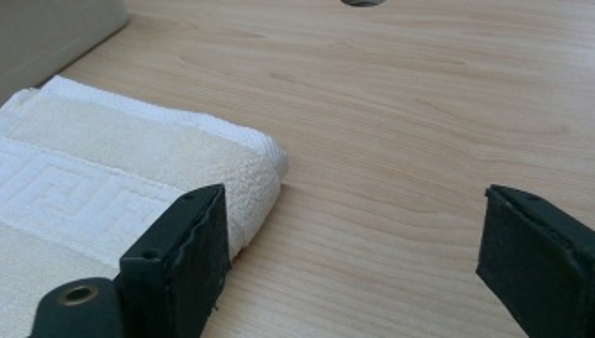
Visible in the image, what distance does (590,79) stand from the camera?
268 millimetres

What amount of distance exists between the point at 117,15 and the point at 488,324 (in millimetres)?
398

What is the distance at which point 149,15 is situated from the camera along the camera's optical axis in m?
0.414

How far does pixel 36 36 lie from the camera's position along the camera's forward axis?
322 mm

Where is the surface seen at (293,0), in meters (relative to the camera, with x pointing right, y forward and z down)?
(-0.003, 0.404, -0.171)

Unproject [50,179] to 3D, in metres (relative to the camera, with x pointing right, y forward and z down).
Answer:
(-0.119, 0.194, 0.005)

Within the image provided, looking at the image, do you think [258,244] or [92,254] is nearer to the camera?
[92,254]

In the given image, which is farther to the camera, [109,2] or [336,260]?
[109,2]

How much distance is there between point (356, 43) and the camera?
33.3 centimetres

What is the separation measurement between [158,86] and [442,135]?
0.724ft

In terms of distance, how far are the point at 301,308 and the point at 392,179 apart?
0.092 metres

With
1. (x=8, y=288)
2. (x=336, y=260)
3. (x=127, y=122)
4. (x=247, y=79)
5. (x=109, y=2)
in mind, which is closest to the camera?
(x=8, y=288)

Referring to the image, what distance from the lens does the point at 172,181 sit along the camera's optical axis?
0.601 ft

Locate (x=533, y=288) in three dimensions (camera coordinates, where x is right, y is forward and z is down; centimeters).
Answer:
(4.8, 7.4, 2.4)

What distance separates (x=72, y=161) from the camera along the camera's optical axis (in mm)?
201

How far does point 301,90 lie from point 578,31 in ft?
0.785

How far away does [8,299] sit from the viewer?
15.0 centimetres

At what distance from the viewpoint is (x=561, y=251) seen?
0.066 meters

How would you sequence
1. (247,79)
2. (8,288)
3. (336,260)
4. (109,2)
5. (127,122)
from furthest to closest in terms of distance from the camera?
(109,2) → (247,79) → (127,122) → (336,260) → (8,288)

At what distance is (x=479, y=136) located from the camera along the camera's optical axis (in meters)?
0.240

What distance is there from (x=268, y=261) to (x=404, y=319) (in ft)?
0.232

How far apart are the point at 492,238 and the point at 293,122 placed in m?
0.193

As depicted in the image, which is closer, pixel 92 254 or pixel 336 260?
pixel 92 254
